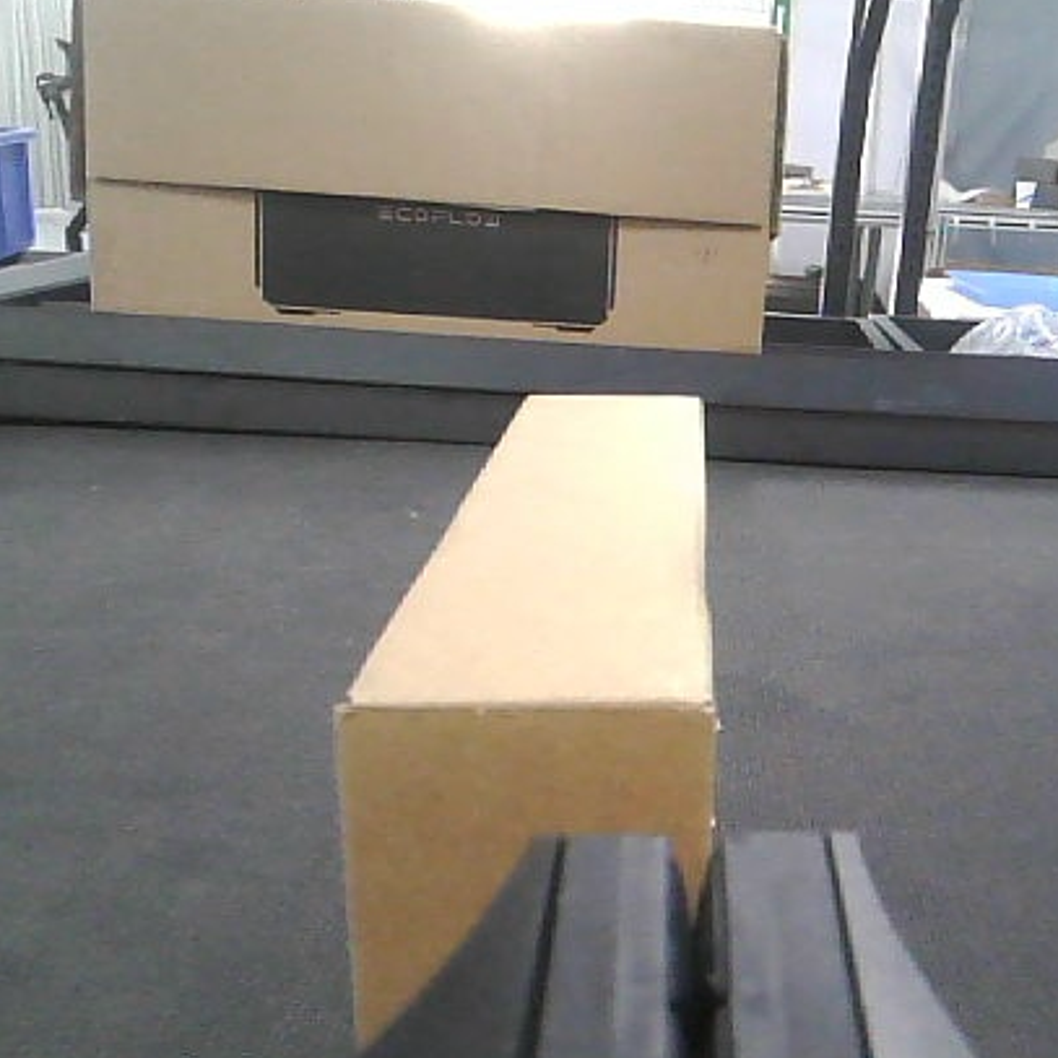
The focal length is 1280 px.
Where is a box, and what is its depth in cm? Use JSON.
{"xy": [529, 697], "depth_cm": 18.7}
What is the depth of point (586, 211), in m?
0.873
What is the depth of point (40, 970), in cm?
35.0
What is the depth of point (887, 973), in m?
0.095
